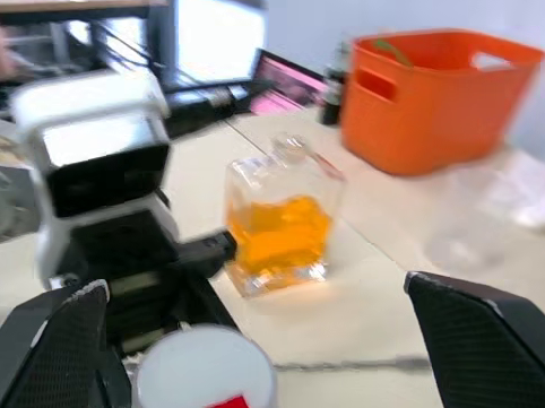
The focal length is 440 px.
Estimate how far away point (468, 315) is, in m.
0.08
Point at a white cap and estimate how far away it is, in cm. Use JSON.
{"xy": [206, 385], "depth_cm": 9.8}
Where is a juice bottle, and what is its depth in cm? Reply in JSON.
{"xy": [284, 193], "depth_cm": 37.9}
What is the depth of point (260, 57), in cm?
113.0
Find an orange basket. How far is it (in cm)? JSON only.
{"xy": [401, 113], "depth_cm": 55.9}
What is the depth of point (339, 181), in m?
0.39
